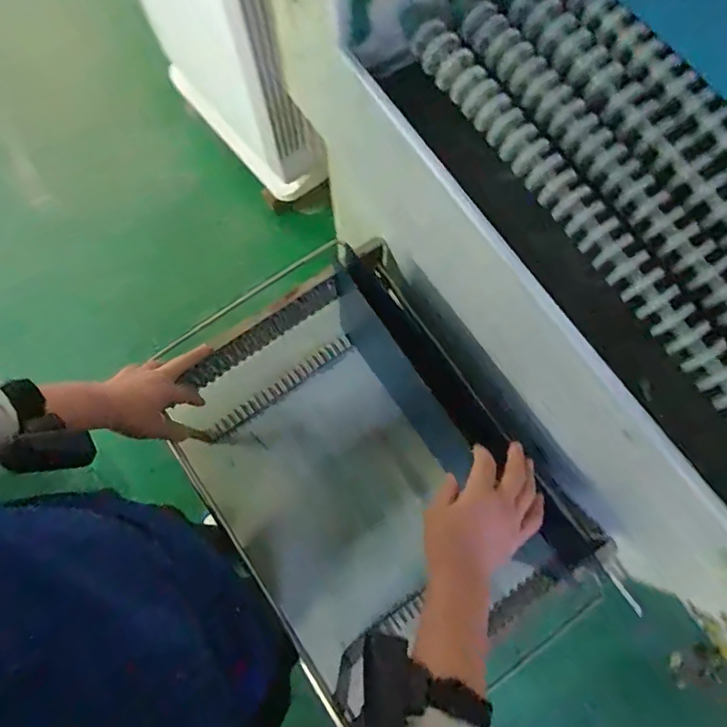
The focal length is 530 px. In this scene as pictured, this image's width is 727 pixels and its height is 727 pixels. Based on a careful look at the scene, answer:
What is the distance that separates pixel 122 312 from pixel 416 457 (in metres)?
1.211

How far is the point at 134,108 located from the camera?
1817 millimetres

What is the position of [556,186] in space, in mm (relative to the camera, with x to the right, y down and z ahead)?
(182, -167, 510)

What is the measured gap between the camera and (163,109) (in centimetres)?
180.6

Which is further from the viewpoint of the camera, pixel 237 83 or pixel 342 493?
pixel 237 83

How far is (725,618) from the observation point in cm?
53.5

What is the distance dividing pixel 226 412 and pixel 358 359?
10.13 inches

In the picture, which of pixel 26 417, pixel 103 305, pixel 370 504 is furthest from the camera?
pixel 103 305

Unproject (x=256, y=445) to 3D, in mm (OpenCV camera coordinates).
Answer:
(-191, 147, 945)

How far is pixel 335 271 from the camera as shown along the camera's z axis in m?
0.779

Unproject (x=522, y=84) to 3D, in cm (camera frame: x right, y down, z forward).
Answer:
(16.1, -28.3, 54.8)

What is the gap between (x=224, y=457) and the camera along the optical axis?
0.936 m

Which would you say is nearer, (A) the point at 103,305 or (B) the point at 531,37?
(B) the point at 531,37

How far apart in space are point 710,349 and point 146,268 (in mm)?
1614

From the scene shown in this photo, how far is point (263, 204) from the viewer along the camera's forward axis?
1.674 m

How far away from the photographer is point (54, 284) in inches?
66.11

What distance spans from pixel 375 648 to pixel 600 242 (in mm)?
413

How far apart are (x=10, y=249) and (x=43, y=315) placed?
0.887 feet

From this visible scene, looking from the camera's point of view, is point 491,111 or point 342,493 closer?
point 491,111

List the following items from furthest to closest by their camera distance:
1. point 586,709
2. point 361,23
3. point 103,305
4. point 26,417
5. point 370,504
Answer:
point 103,305
point 586,709
point 370,504
point 361,23
point 26,417

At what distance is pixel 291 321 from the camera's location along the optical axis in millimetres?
837

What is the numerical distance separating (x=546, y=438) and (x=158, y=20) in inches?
75.91

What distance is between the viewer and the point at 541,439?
0.698 m
